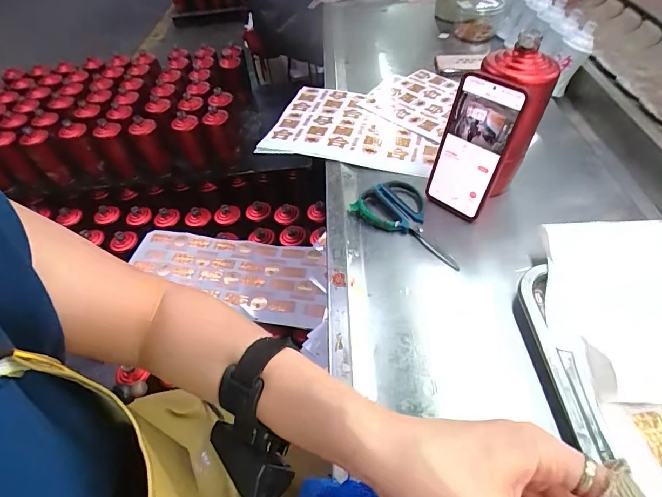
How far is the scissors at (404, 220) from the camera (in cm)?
50.9
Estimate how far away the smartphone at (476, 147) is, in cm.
47.9
